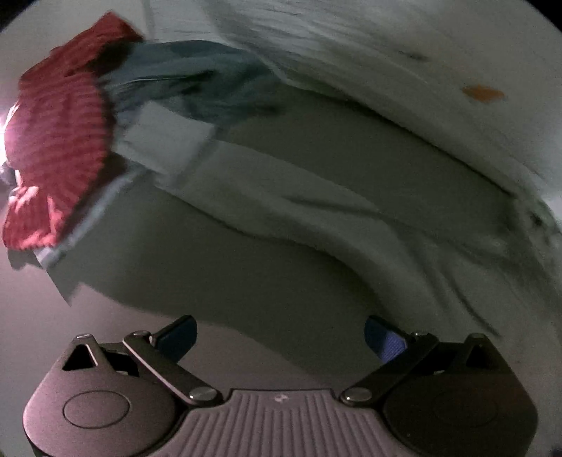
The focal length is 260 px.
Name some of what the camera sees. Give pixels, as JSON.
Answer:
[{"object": "red striped cloth", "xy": [56, 140]}]

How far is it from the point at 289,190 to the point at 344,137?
158mm

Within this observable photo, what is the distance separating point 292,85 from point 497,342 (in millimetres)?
517

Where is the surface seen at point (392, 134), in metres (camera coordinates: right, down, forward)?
(0.188, -0.208, 0.391)

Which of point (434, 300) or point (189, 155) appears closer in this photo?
point (434, 300)

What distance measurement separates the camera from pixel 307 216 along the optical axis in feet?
0.859

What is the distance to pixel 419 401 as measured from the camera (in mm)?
52

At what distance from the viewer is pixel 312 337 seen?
19.5 centimetres

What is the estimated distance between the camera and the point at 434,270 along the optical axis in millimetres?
244

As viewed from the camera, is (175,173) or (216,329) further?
(175,173)

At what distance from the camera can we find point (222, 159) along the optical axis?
0.977 ft

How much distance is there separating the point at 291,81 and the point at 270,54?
7.3 cm

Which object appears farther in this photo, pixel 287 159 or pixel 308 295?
pixel 287 159

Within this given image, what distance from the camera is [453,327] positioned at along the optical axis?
0.210 meters

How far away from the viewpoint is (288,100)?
0.395 metres

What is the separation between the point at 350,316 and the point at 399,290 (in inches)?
2.32

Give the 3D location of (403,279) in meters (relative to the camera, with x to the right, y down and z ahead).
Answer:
(0.116, 0.024, 0.234)

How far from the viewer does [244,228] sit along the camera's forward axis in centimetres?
24.7
